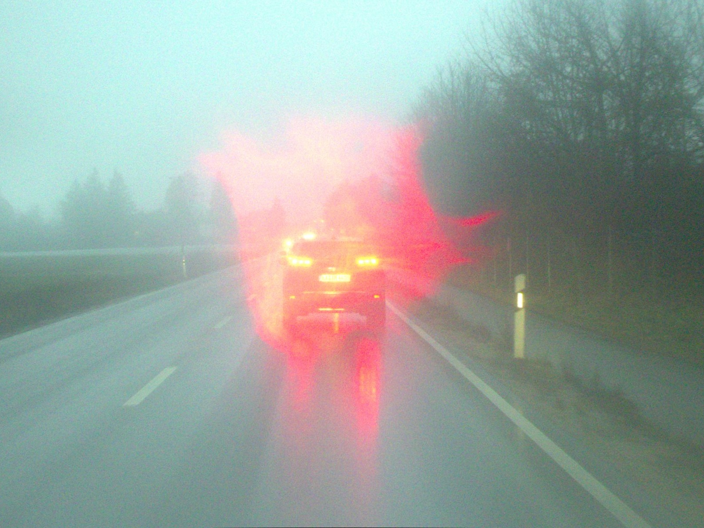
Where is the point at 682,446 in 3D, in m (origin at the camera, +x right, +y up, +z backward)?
(2.68, -1.47, -12.27)

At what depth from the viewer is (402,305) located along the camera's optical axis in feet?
80.5

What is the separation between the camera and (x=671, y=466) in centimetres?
1082

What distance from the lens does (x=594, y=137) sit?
52303mm

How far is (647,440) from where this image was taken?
12444 mm

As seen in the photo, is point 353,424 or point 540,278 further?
point 353,424

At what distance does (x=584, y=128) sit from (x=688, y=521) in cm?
4500

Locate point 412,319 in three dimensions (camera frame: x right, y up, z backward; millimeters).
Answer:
(984, -899, -24492)

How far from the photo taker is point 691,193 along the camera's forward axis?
125 ft

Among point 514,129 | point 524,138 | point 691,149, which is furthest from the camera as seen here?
point 514,129

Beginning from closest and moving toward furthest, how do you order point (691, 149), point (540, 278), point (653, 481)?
point (653, 481) < point (540, 278) < point (691, 149)

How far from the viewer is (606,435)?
12.6 metres

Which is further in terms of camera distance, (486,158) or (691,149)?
(486,158)

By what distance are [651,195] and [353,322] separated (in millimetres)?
20323

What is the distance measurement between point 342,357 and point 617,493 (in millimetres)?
15550

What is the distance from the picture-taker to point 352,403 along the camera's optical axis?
960 inches

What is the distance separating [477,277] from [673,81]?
25569 millimetres

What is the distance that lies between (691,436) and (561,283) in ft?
22.8

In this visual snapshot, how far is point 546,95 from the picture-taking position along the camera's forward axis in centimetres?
5234

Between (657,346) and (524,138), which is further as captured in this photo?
(524,138)

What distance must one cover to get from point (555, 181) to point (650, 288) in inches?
543

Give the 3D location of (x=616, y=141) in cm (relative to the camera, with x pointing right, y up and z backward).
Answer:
(831, 382, -4753)

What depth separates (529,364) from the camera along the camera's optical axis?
62.5ft
